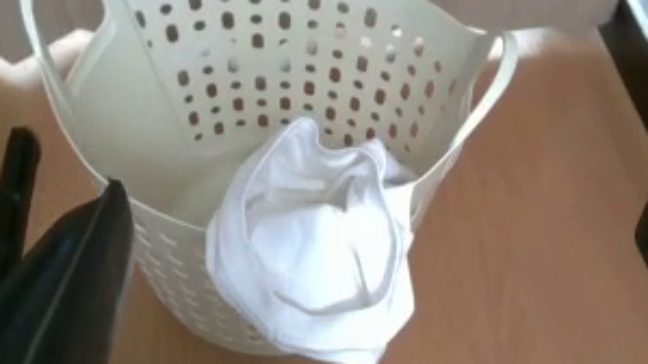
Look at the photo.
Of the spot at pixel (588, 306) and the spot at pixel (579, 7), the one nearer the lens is the spot at pixel (588, 306).
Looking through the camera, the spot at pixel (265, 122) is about 38.3 inches away.
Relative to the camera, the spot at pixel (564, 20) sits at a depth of 47.8 inches.
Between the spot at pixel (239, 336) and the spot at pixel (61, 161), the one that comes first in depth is the spot at pixel (239, 336).
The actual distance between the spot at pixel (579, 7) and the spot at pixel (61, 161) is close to 33.6 inches.
